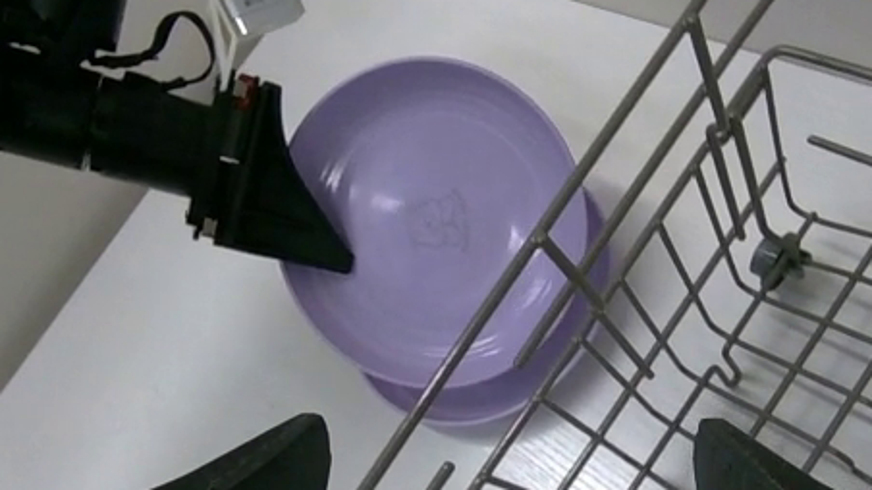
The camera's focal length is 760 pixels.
Query: Looking at this image, is the lavender plate located at 429,159 to the left of the gripper?
Result: yes
Query: Determine whether a 50 cm forward translation of the gripper leaves the fingertips short of the point level with the lavender plate located at 429,159.
Result: no
